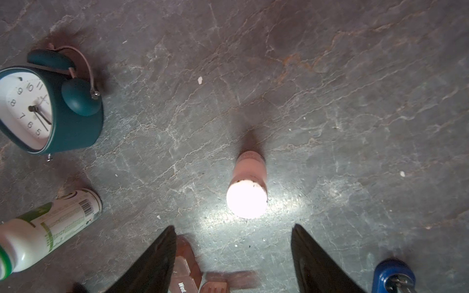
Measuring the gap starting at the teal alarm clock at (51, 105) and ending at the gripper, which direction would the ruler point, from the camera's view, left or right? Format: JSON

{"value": "right"}

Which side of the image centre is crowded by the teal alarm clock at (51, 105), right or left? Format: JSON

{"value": "left"}

